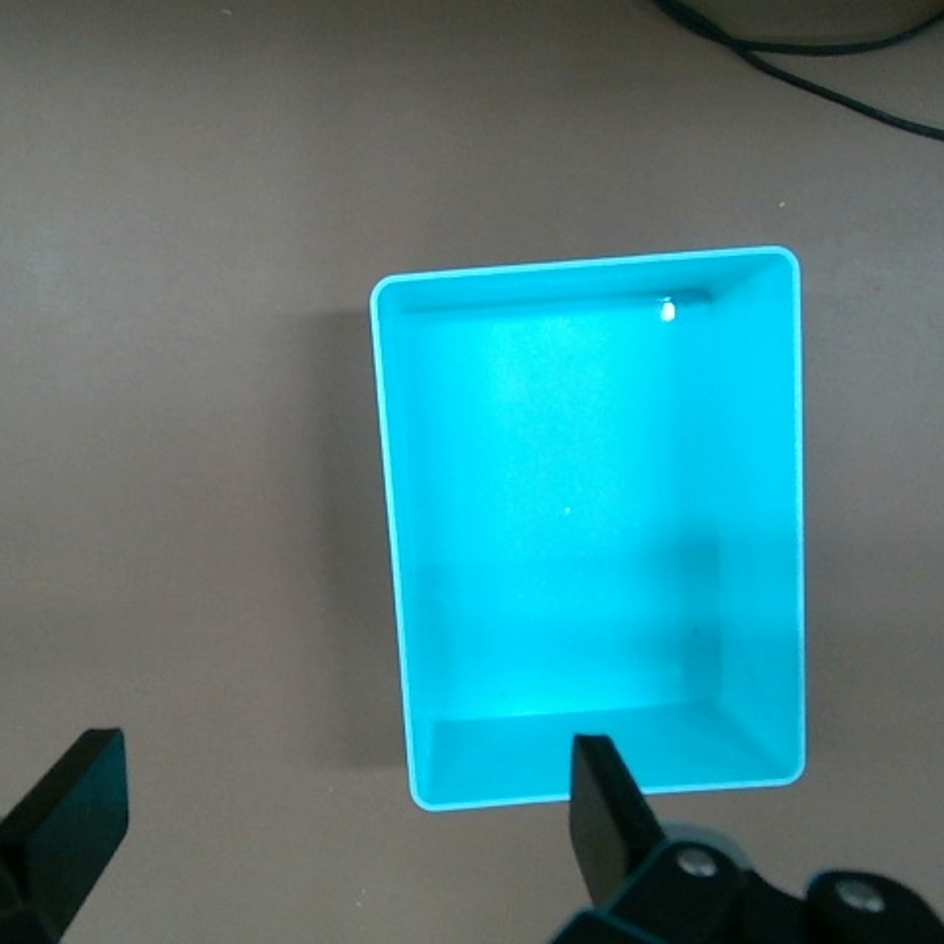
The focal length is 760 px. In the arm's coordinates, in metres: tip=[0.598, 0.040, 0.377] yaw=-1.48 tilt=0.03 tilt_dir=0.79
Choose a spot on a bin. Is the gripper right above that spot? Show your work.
Bin: pixel (589, 530)
Where the gripper would land: (391, 537)
Gap right in the picture ≈ 0.135 m
Gap up in the picture ≈ -0.014 m
Picture right, in the arm's axes = (cos(yaw), sin(yaw)) = (cos(-1.48), sin(-1.48)) = (0.091, -0.996)
Picture up, in the arm's axes = (-sin(yaw), cos(yaw)) = (0.996, 0.091)
Move = gap right · picture right + gap up · picture up = 0.135 · (0.091, -0.996) + (-0.014) · (0.996, 0.091) = (-0.002, -0.136) m
Goal = tip + move = (0.598, 0.040) + (-0.002, -0.136) = (0.596, -0.096) m
Distance to move = √((-0.002)² + (-0.136)²) = 0.136 m
Lined up (within 0.02 m)? 0.136 ≥ 0.02, so no
